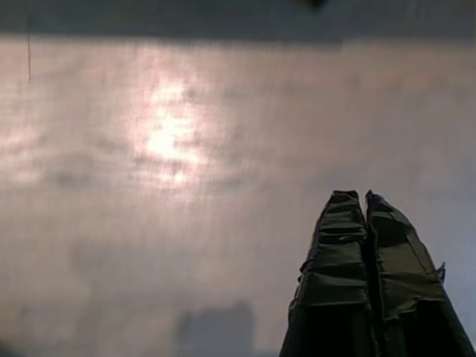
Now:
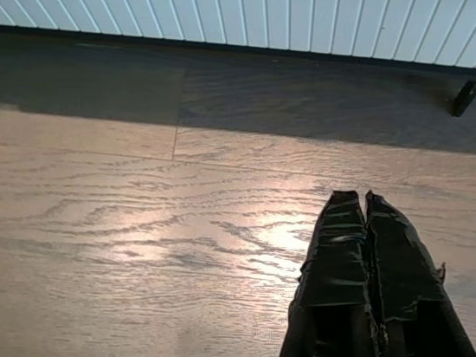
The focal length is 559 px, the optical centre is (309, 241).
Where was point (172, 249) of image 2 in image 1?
[47, 172]
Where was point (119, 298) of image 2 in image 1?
[1, 225]
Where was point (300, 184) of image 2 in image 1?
[169, 90]
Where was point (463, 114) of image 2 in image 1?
[323, 10]
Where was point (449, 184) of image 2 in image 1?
[313, 81]
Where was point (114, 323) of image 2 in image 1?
[1, 250]
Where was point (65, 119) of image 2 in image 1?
out of view
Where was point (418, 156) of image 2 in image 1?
[282, 55]
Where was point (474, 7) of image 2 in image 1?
out of view
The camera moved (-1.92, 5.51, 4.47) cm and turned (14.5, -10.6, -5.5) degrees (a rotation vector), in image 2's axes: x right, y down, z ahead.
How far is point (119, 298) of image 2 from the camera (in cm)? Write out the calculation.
Same point in image 1: (1, 225)
Lens distortion: small
Corrected for the turn = (1, 225) rotated by (-14.5, 10.6, 5.5) degrees = (117, 341)
Disparity in y = 341 − 298 = 43 px
Pixels from centre = 341 − 241 = 100 px
Depth = (focal length × move down − pixels from centre × move ahead) / disparity = (559 × 5.51 − 100 × 4.47) / 43 = (3080.09 − 447) / 43 = 2633.09 / 43 = 61.2 cm
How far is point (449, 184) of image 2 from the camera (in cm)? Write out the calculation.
Same point in image 1: (313, 81)
Lens distortion: small
Corrected for the turn = (313, 81) rotated by (-14.5, 10.6, 5.5) degrees = (424, 231)
Disparity in y = 231 − 184 = 47 px
Pixels from centre = 231 − 241 = -10 px
Depth = (focal length × move down − pixels from centre × move ahead) / disparity = (559 × 5.51 − (-10) × 4.47) / 47 = (3080.09 − (-44.7)) / 47 = 3124.79 / 47 = 66.5 cm
